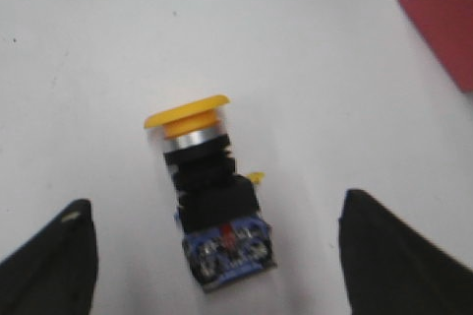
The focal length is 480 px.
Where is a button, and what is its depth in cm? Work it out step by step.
Location: (208, 190)
Edge pixels: (189, 102), (243, 277)
Apparent span = sqrt((243 - 189)^2 + (277 - 102)^2) = 183 px
Actual span: about 7.6 cm
Distance = focal length * actual span / apparent span = 480 * 7.6 / 183 = 19.9 cm
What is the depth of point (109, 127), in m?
0.23
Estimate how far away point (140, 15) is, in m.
0.23
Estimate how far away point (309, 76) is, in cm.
24.0
